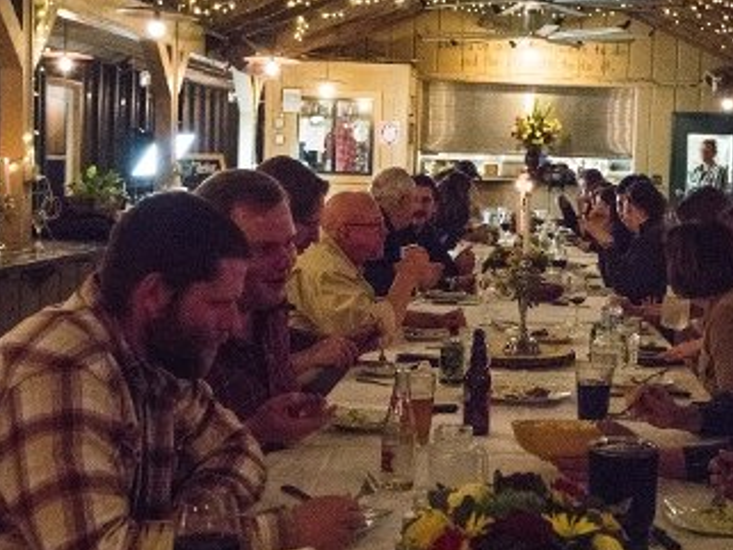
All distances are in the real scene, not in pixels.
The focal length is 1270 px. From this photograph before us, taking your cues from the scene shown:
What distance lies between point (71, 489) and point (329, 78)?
1765 centimetres

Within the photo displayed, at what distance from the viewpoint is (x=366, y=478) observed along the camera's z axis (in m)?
2.66

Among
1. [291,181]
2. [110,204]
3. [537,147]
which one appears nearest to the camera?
[291,181]

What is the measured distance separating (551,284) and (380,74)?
12.7 meters

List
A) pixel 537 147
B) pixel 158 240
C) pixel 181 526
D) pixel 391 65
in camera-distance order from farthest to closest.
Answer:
1. pixel 391 65
2. pixel 537 147
3. pixel 158 240
4. pixel 181 526

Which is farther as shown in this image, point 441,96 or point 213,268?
point 441,96

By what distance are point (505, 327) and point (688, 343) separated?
2.66 feet

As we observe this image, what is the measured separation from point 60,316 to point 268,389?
155 centimetres

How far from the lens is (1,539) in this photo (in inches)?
78.7

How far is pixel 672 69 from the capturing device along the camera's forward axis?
1991cm

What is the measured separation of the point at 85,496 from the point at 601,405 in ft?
5.59

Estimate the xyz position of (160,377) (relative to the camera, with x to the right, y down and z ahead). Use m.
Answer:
(-0.35, 0.17, 2.23)

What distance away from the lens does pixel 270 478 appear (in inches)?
107

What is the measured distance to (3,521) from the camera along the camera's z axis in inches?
78.8

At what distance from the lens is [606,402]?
3272mm

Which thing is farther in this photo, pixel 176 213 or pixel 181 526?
pixel 176 213

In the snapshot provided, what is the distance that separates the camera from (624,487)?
2099mm

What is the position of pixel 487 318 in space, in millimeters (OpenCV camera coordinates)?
(561, 201, 5879)

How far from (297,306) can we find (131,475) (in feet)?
9.12

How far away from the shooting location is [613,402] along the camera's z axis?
368 cm

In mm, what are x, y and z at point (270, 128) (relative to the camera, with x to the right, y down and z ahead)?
(-1432, -2208, 19417)

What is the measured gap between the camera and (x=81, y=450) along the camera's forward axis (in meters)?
1.89

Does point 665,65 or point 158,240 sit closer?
point 158,240
